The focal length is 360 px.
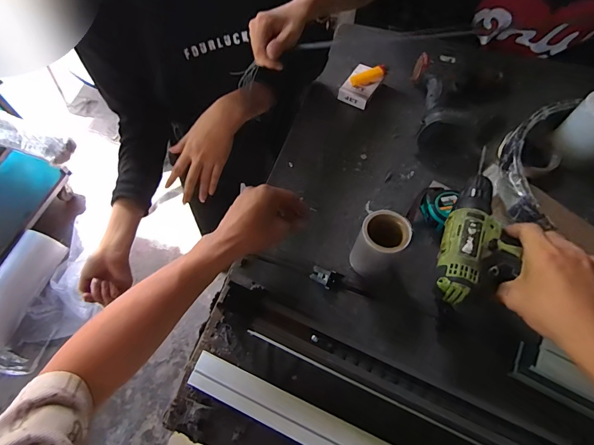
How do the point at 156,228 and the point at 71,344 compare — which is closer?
the point at 71,344

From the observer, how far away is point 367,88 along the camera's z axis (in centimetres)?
72.0

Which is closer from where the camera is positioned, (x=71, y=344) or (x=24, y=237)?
(x=71, y=344)

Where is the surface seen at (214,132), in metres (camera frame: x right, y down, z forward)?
(-0.136, -0.148, 0.571)

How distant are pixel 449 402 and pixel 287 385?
0.195m

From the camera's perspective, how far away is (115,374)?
36.3 cm

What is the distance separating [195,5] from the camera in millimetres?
533

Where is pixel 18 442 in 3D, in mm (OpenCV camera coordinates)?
(-219, 173, 258)

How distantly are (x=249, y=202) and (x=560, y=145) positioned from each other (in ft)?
1.818

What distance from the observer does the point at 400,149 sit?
2.215 ft

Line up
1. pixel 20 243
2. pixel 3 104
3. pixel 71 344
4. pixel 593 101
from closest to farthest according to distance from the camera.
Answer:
pixel 71 344, pixel 593 101, pixel 3 104, pixel 20 243

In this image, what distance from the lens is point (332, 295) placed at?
531mm

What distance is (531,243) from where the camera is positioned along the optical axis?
0.409 meters

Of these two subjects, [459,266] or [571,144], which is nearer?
[459,266]

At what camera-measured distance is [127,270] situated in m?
0.601

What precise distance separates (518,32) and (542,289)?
0.666 m

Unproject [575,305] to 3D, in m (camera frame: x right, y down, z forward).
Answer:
(0.256, 0.077, 0.359)

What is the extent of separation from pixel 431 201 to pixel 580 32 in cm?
53.9

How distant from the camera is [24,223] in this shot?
183.2 cm

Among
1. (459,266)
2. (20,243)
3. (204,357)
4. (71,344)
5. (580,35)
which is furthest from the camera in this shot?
(20,243)

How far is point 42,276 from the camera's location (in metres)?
1.732

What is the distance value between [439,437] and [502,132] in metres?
0.516

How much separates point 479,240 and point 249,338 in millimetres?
323
